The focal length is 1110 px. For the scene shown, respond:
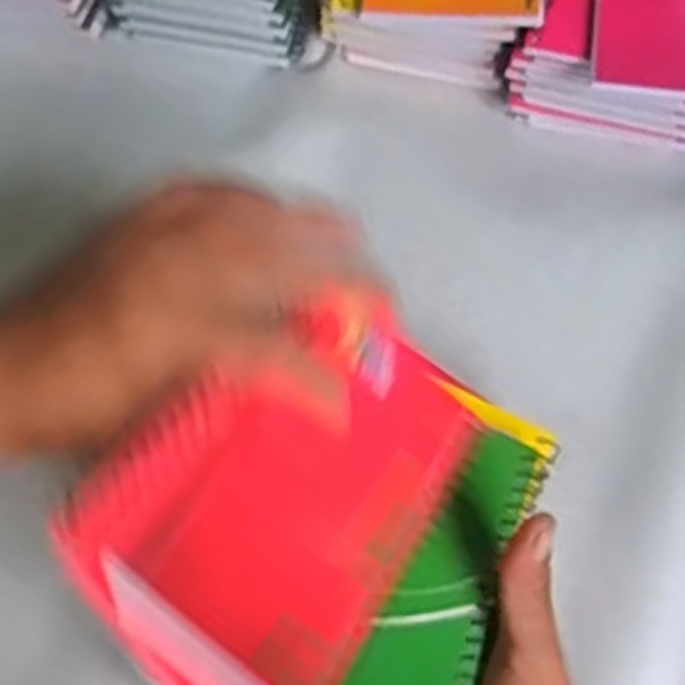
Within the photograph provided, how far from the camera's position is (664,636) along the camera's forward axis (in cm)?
45.1

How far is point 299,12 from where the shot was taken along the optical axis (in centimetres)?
53.2

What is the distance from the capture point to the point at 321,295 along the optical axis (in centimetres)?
37.7

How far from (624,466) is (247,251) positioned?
0.20 metres

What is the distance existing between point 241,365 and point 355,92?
9.09 inches

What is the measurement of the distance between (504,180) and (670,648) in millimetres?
219

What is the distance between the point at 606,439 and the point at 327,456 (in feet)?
0.51

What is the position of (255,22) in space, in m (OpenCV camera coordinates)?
(-0.042, -0.153, 0.528)

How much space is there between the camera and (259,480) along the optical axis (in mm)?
366

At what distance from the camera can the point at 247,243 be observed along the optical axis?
14.59 inches

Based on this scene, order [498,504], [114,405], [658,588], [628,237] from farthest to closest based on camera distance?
[628,237]
[658,588]
[498,504]
[114,405]

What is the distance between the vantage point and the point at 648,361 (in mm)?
485

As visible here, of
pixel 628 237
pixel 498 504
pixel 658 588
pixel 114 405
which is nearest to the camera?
pixel 114 405

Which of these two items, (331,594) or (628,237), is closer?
(331,594)

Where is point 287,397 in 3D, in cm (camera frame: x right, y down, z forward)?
(-1.8, 1.8, 36.8)

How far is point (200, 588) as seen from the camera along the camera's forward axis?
0.36m

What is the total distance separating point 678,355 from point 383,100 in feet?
0.62

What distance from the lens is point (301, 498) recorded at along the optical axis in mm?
372

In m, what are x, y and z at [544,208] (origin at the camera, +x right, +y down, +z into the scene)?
(0.094, -0.063, 0.512)

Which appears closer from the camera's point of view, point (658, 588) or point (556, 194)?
point (658, 588)

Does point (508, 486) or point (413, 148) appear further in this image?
point (413, 148)

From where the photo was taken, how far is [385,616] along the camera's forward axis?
0.39 meters

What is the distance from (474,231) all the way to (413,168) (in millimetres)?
44
